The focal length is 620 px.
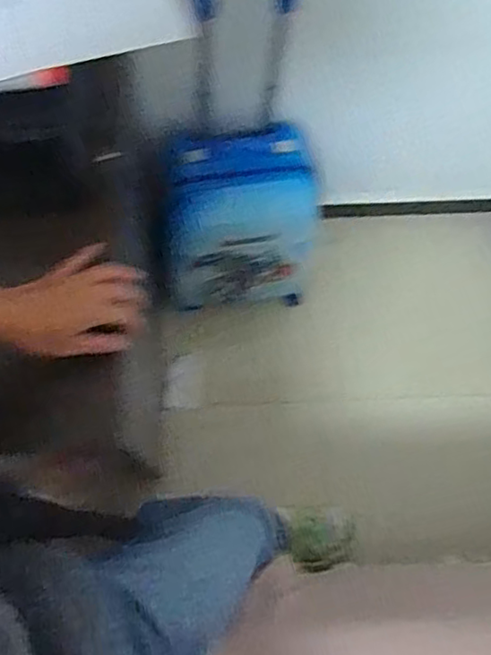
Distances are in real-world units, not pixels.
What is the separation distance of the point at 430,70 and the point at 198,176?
463 millimetres

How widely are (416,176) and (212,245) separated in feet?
1.677

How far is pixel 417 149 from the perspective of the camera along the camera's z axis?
1.246 metres

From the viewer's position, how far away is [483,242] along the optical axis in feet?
4.813

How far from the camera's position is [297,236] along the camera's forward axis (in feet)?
3.580

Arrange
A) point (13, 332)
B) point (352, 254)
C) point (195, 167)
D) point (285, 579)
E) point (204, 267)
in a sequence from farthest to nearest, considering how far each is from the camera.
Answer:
point (352, 254), point (204, 267), point (195, 167), point (285, 579), point (13, 332)

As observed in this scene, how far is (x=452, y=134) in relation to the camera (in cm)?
121.1

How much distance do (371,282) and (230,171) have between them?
21.40 inches

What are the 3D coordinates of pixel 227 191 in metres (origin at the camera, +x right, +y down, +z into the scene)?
(-0.031, -0.230, 1.024)

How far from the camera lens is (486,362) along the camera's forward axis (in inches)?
54.47

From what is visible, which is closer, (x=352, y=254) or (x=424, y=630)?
(x=424, y=630)

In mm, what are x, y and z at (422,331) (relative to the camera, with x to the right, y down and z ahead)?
(382, 4, 1412)

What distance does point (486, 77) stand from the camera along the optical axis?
109.7cm

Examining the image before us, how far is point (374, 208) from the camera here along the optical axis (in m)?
1.414

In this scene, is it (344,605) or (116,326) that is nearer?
(116,326)

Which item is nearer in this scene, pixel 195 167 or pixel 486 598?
pixel 486 598

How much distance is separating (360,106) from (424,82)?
0.117m

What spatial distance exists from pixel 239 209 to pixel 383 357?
54.2 cm

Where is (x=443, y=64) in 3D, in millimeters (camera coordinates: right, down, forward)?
(347, -463, 1077)

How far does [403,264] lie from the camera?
4.747 feet

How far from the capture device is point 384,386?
1.377m

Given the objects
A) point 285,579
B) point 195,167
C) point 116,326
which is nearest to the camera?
point 116,326

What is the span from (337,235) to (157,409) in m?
0.574
